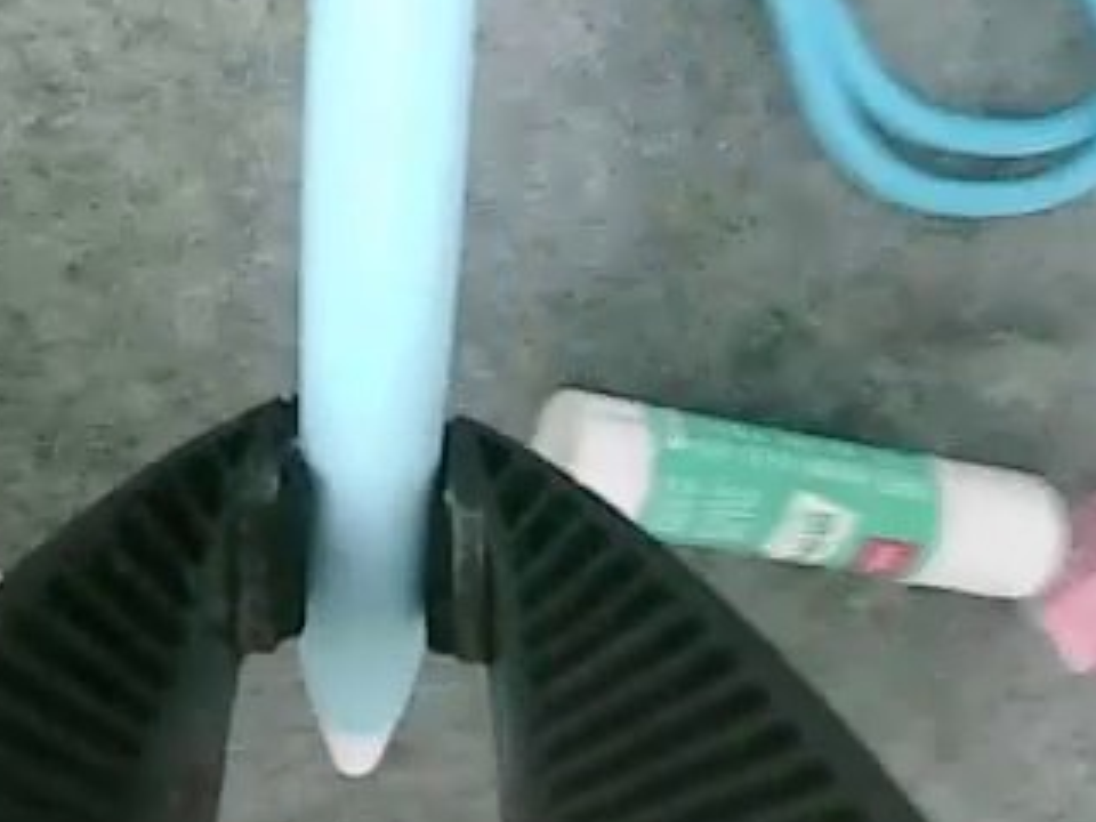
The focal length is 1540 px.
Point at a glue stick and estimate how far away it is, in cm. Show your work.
Location: (703, 481)
Edges: (789, 560), (811, 435)
Apparent size = √((811 - 789)² + (560 - 435)²) = 127 px
True size ≈ 1.8 cm
Depth = focal length · true size / apparent size = 1540 · 1.8 / 127 = 21.8 cm
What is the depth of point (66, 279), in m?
0.213
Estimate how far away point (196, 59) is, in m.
0.207
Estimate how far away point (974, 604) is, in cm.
25.8
